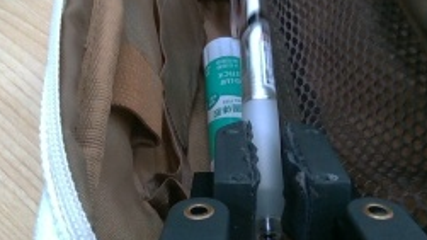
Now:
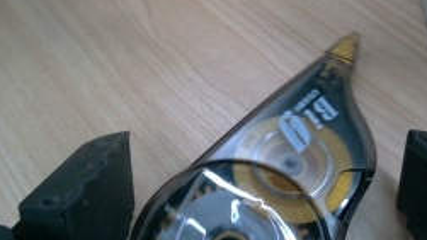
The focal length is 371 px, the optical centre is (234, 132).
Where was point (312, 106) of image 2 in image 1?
moved
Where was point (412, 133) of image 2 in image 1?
on the gripper
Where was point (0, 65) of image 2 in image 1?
out of view
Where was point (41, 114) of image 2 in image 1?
out of view
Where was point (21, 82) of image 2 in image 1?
out of view
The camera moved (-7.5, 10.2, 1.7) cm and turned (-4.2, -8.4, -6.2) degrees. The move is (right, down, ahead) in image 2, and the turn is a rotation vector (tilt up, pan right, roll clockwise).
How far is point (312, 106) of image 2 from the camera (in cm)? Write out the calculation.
Same point in image 1: it moved, so can't triangulate
Depth by eye ≈ 10.3 cm
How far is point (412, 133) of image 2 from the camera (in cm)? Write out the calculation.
Same point in image 1: it moves with the camera, so can't triangulate
Depth by eye ≈ 8.6 cm
